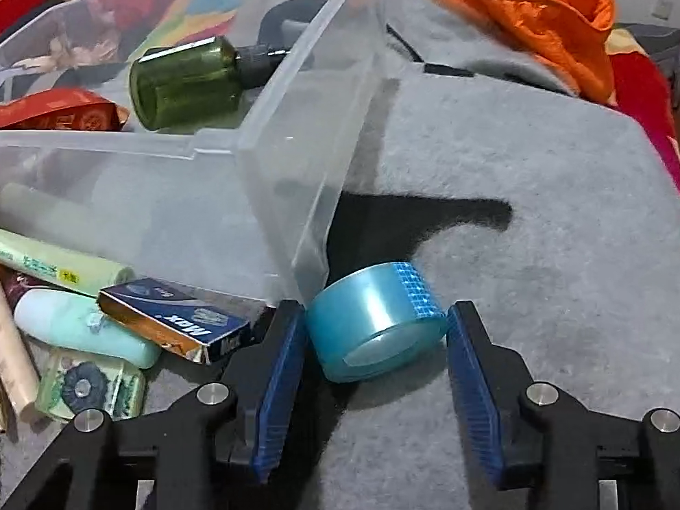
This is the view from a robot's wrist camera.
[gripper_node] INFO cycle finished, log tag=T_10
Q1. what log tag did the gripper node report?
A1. The gripper node reported log tag T_10.

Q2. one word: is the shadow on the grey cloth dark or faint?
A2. dark

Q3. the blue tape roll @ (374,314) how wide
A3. Approx. 3.5cm

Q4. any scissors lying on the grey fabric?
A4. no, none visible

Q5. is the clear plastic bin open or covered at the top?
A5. open at the top

